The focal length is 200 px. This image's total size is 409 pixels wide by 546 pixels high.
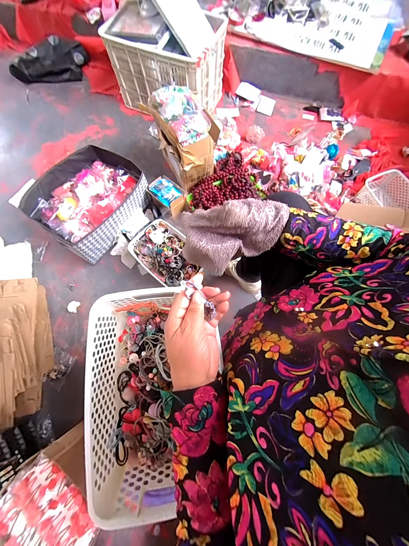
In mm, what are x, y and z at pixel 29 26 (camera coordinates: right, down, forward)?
(-1139, -1599, 1316)

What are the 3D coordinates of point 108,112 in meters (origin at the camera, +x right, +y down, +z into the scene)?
(-0.572, -0.953, 1.203)

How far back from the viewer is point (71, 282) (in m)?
0.861

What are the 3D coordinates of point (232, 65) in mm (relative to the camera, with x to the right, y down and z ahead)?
(160, -1178, 1151)

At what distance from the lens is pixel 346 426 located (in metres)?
0.143

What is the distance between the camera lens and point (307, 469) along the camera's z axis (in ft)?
0.469

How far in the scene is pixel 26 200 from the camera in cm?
79.7

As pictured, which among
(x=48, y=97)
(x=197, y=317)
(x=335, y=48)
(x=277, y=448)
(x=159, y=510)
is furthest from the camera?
(x=48, y=97)

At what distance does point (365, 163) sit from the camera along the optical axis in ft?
3.271

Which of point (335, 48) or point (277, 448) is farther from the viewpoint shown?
point (335, 48)

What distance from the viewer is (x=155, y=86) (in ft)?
3.405

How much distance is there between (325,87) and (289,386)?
155.6 centimetres

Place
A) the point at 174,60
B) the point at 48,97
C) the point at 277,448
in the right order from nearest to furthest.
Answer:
the point at 277,448
the point at 174,60
the point at 48,97

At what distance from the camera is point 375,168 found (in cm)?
100.6

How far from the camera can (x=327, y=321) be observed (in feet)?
0.686

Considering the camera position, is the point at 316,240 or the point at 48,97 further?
the point at 48,97

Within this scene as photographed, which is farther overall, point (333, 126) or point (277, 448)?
point (333, 126)

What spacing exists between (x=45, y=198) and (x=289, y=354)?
1.058 meters

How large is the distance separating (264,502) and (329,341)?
134mm

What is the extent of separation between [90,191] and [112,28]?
2.636 feet

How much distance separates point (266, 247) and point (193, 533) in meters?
0.356

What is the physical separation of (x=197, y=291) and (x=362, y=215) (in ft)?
3.020

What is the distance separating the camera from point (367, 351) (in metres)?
0.154
